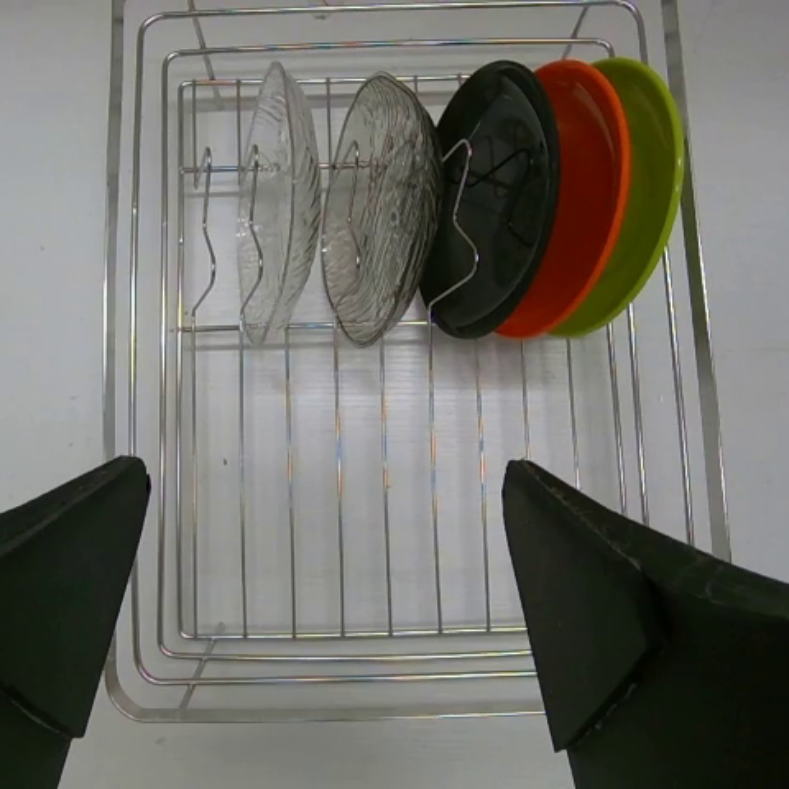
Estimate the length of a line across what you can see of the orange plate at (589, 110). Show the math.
Actual size: about 12.8 cm
Edge pixels: (553, 327), (591, 68)
Apparent size = sqrt((591 - 553)^2 + (327 - 68)^2) = 262 px
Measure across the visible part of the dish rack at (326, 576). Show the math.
Actual size: about 41.1 cm
Edge pixels: (106, 360), (710, 360)
Apparent size = 710 - 106 = 604 px
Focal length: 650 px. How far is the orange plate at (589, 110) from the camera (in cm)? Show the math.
Distance = focal length * actual size / apparent size = 650 * 12.8 / 262 = 31.8 cm
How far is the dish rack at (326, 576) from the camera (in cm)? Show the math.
Distance = focal length * actual size / apparent size = 650 * 41.1 / 604 = 44.2 cm
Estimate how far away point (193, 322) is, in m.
0.44
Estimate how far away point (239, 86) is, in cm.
45.4
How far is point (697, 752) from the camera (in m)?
0.07
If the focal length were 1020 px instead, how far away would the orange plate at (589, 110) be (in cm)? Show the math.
Distance = focal length * actual size / apparent size = 1020 * 12.8 / 262 = 49.8 cm
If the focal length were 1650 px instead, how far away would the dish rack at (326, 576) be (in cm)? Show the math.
Distance = focal length * actual size / apparent size = 1650 * 41.1 / 604 = 112.3 cm
